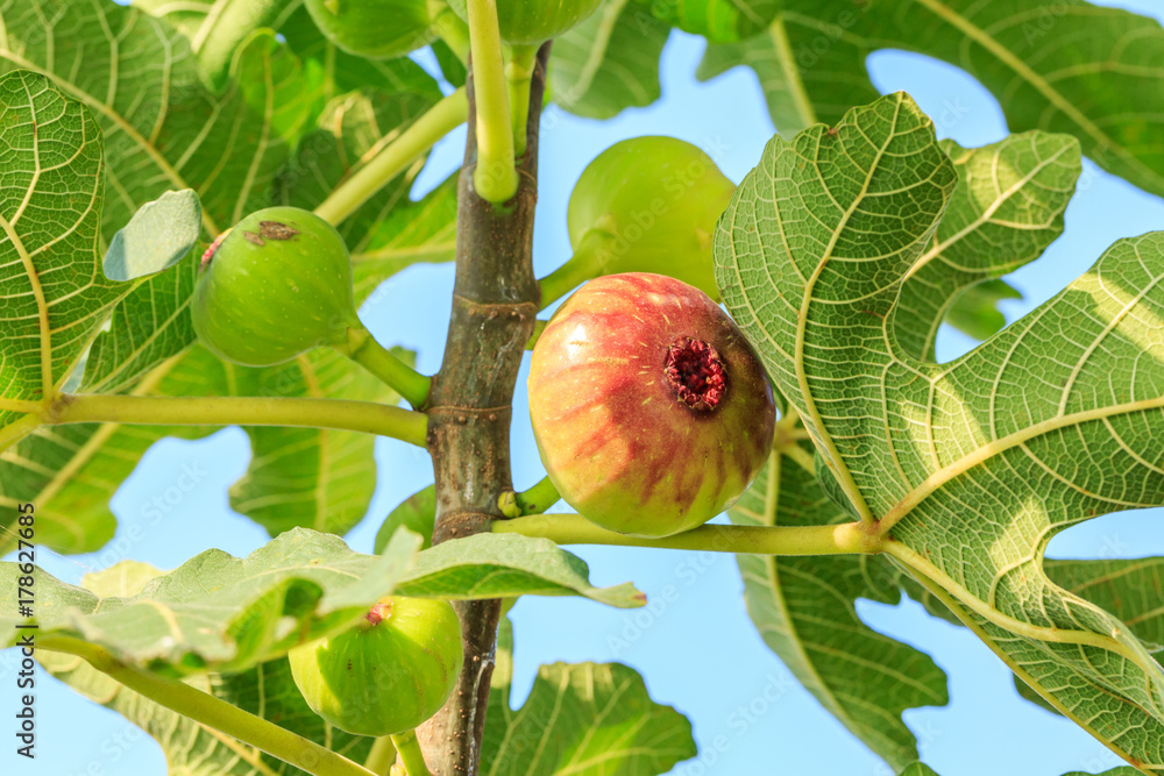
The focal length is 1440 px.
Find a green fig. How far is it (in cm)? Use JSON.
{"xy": [644, 215], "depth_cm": 30.7}
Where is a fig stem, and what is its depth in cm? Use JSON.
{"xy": [702, 535], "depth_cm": 27.1}
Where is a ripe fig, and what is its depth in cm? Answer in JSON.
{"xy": [647, 405], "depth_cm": 25.4}
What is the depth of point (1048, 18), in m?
0.377
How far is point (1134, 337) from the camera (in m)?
0.240
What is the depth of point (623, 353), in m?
0.258
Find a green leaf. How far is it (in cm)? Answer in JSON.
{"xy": [506, 571], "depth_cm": 21.3}
